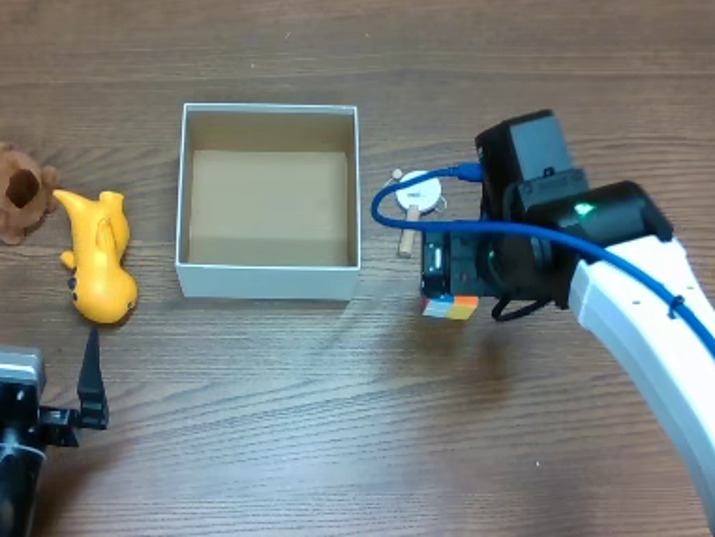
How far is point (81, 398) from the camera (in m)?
0.716
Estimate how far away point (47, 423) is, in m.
0.695
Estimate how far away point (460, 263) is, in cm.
73.1
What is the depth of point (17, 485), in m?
0.673
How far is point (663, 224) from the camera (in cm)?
54.2
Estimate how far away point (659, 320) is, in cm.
49.6
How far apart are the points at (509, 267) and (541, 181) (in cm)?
8.0
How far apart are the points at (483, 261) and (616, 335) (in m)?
0.199
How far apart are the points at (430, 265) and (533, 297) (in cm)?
9.1
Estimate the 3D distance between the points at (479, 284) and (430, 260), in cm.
4.8
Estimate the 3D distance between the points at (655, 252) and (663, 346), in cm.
7.0
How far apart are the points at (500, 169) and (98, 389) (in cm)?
36.4
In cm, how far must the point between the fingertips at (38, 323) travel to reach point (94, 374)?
8.8
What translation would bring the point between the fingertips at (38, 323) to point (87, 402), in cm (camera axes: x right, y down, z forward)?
5.3, 6.3, -4.6
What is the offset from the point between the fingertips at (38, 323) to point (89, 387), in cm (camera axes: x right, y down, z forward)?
5.8, 4.8, -6.2
